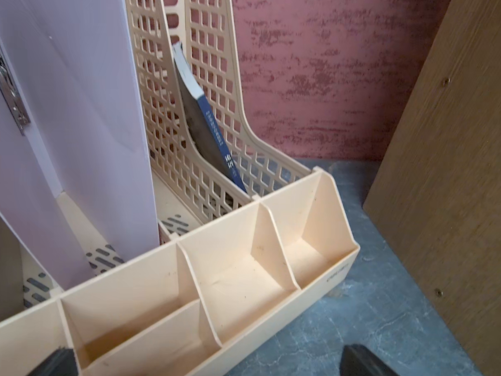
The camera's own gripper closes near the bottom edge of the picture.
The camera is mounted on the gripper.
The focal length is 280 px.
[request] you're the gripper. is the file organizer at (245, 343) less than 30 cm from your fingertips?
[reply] Yep
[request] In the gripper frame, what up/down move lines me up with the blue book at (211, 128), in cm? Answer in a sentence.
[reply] The gripper's vertical error to the blue book at (211, 128), expressed in its own frame, is 4 cm up.
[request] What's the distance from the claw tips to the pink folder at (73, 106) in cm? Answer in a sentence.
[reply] The straight-line distance between the gripper tips and the pink folder at (73, 106) is 21 cm.
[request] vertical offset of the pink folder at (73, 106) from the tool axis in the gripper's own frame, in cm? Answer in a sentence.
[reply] The gripper's vertical error to the pink folder at (73, 106), expressed in its own frame, is 5 cm up.
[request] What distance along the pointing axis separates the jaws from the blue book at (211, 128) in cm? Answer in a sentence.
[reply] The along-axis distance from the fingertips to the blue book at (211, 128) works out to 16 cm.
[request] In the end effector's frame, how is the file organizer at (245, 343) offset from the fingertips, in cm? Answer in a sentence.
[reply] In gripper coordinates, the offset from the fingertips to the file organizer at (245, 343) is 3 cm right, 9 cm down and 8 cm forward.
